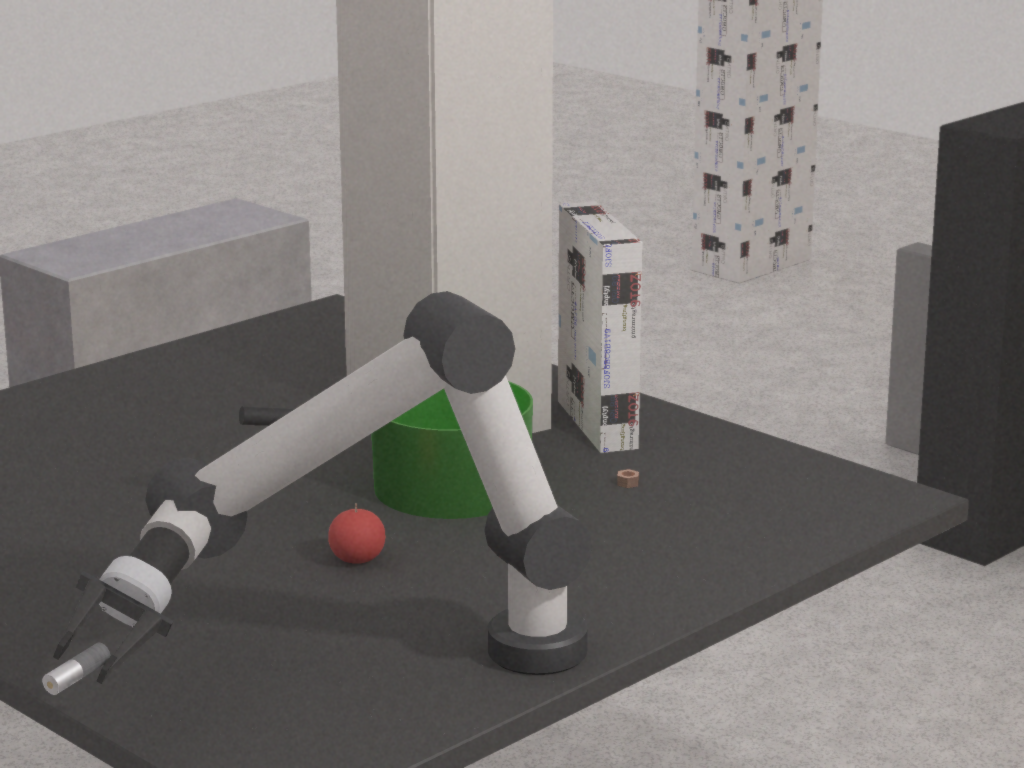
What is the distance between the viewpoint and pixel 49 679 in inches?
83.20

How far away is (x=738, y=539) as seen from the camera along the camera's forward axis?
267.7cm

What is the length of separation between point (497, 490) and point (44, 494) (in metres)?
0.764

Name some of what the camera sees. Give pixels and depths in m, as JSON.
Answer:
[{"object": "nut", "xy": [628, 478], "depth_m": 2.820}, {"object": "box", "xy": [599, 325], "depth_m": 2.887}]

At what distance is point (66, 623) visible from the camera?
2.469 meters

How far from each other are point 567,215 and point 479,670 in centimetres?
81.6

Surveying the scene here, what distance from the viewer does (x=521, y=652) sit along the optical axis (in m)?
2.344

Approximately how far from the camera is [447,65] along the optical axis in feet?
9.081

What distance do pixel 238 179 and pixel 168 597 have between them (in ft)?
16.607

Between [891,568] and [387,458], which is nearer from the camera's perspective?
[387,458]

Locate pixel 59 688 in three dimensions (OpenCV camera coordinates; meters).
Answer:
(-0.419, 0.282, 2.111)

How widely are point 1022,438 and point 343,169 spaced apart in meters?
1.898

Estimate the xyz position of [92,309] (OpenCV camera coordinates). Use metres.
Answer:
(-0.736, -0.131, 3.997)

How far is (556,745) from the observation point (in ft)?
12.364

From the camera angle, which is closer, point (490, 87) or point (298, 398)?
point (490, 87)

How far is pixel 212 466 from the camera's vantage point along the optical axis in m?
2.328

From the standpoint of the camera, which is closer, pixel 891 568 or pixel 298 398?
pixel 298 398

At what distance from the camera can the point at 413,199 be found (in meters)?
2.857
